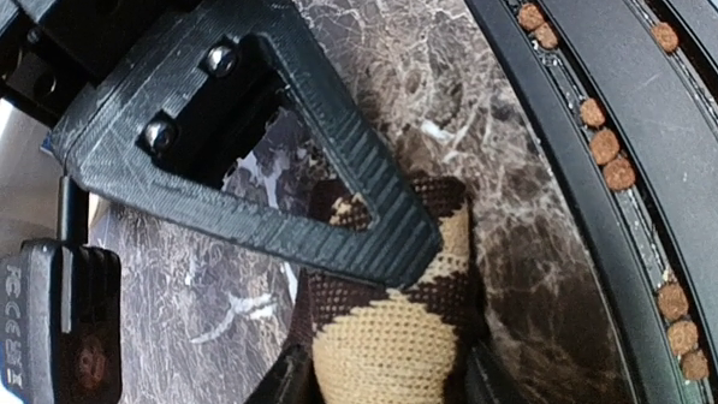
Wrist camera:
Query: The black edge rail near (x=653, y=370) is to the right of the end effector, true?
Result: Yes
